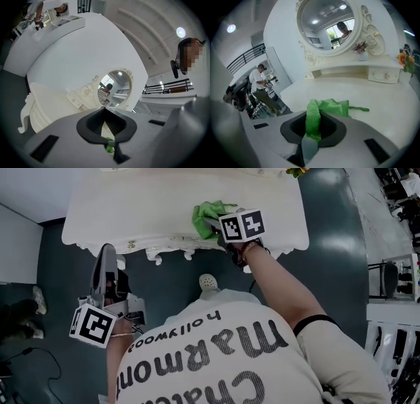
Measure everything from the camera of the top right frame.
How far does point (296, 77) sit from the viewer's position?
997mm

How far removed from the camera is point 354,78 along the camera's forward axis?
0.235 metres

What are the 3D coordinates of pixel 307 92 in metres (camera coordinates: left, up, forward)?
(0.046, -0.045, 0.294)

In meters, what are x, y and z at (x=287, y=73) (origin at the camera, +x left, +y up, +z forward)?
(0.817, 0.329, 1.318)

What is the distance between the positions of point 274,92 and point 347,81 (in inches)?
68.53

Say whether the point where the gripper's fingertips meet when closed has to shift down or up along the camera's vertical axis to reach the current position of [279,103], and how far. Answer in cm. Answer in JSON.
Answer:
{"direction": "down", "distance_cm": 71.8}

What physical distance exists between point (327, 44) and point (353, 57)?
22.5 centimetres

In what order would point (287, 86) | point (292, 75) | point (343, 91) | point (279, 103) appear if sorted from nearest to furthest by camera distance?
point (343, 91)
point (292, 75)
point (287, 86)
point (279, 103)

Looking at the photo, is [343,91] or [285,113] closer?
[343,91]

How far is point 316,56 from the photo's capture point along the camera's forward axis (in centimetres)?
42.5

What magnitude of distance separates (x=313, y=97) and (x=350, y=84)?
0.195 metres

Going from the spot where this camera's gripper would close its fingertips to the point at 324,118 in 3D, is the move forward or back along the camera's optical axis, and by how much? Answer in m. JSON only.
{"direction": "back", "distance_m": 0.031}

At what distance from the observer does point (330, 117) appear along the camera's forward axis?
6.9 cm

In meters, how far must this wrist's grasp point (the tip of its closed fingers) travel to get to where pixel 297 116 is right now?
0.042

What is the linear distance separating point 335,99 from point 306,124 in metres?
0.140

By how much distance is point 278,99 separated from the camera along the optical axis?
2.108m

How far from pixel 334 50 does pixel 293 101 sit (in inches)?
16.68

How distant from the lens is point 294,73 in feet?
3.095

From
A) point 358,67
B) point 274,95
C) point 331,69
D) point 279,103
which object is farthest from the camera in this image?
point 274,95

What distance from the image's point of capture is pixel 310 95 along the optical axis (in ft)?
0.852

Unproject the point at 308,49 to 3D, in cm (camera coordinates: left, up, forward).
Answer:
(6.8, 34.6, 41.5)

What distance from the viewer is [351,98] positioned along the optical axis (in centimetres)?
15.0

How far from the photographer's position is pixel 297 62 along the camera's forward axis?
0.649 meters

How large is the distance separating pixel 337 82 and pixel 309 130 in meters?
0.262

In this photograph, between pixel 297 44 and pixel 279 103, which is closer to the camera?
pixel 297 44

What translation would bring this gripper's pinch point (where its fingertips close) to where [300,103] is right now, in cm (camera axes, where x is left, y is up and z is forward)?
(6.4, -3.7, 12.1)

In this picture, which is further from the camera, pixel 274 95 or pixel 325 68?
pixel 274 95
